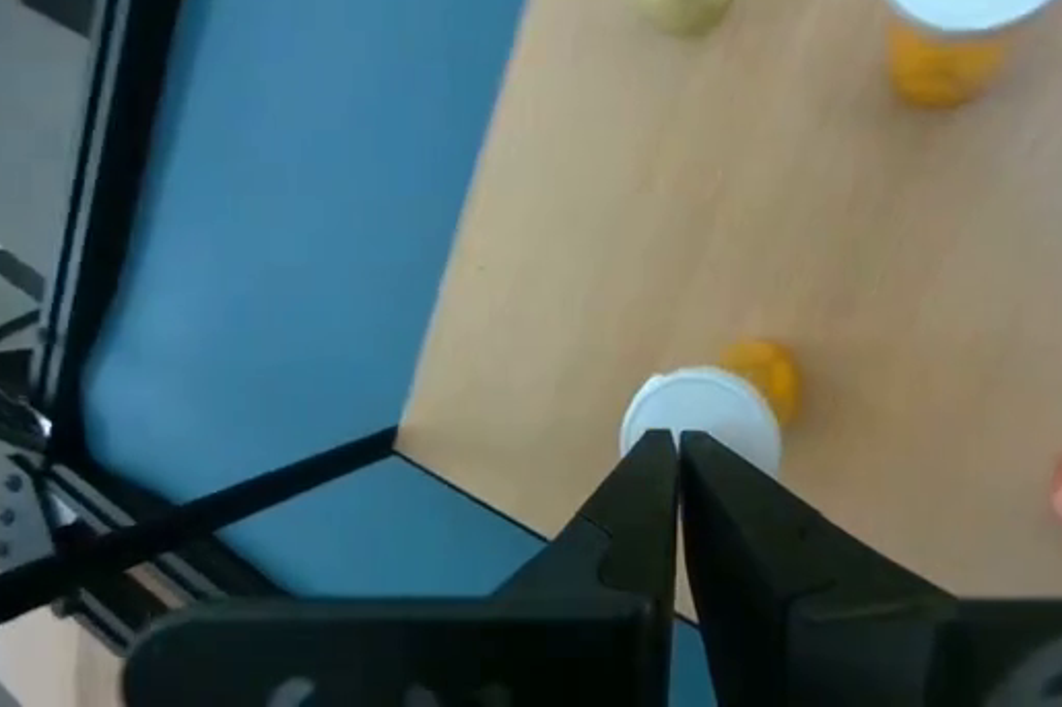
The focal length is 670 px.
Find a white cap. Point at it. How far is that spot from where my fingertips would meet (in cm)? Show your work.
Where the fingertips would meet: pixel (680, 459), depth ≈ 11.0 cm
White cap: pixel (698, 398), depth ≈ 11.2 cm
Forward = object depth − fingertip depth = 11.2 − 11.0 = 0.2 cm
Right of the fingertips ≈ 0.3 cm
Down from the fingertips ≈ -1.0 cm
Total distance = √(forward² + right² + down²) = √(0.2² + 0.3² + (-1.0)²) = 1.1 cm
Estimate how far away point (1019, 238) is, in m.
0.141
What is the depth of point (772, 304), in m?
0.161
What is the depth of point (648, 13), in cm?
15.7
